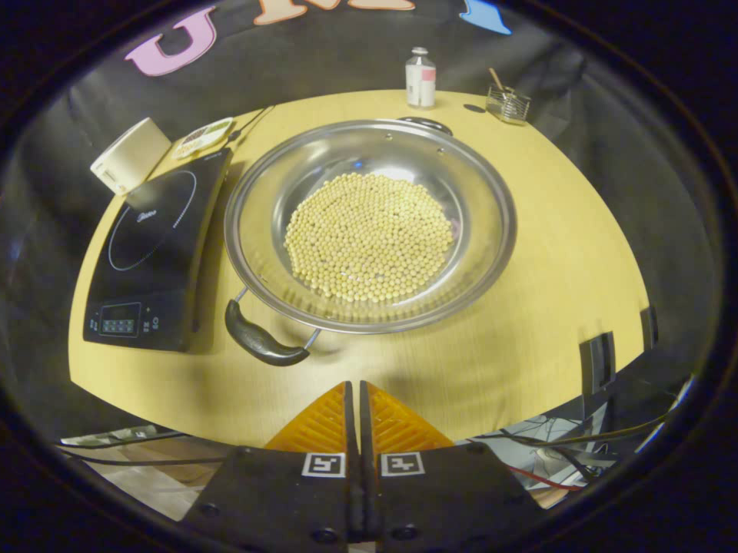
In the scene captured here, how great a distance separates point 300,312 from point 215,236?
0.221 metres

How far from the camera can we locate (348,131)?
10.83 inches

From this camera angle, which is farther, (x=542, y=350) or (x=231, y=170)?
(x=231, y=170)

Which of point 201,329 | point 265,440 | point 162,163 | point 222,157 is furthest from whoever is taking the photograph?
point 162,163

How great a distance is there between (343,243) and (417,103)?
16.64 inches

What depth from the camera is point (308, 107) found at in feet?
1.488

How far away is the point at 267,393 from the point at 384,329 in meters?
0.150

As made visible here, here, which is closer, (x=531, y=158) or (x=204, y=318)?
(x=204, y=318)

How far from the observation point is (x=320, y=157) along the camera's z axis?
29.4 centimetres

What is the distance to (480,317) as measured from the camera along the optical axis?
22.6 centimetres

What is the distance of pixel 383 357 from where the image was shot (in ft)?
0.712

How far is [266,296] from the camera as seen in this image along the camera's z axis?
183 mm

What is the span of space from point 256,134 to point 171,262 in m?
0.383

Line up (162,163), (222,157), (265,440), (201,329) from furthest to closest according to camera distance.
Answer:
(162,163)
(222,157)
(201,329)
(265,440)

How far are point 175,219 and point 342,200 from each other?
0.741 feet

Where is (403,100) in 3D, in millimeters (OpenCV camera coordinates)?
(93, -470, 441)

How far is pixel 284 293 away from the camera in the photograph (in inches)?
7.90

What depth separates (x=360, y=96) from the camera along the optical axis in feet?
1.534

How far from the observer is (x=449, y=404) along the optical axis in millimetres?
193

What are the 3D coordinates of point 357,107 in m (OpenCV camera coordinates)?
(-0.016, -0.431, 0.432)

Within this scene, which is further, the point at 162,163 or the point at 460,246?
the point at 162,163

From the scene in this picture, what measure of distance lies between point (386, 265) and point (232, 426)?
26.1cm

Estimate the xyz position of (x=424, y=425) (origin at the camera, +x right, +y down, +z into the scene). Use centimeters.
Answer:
(2.6, 7.4, 8.9)
